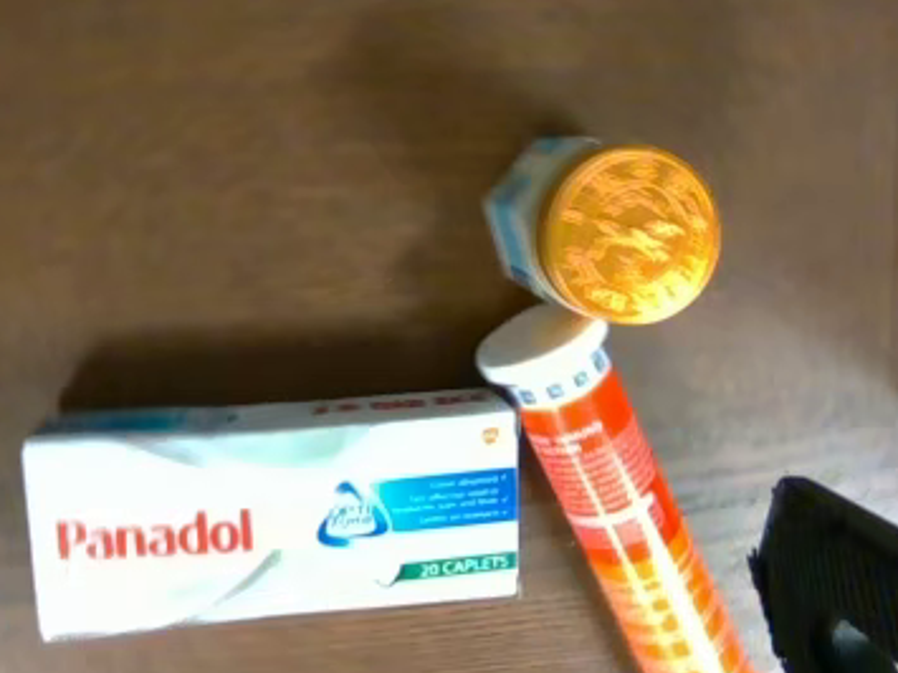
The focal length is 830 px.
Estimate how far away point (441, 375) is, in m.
0.231
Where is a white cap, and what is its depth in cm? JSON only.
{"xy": [547, 340], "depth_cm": 20.8}
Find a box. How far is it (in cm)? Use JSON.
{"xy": [276, 509], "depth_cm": 20.3}
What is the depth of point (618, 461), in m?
0.209
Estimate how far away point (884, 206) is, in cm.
23.9
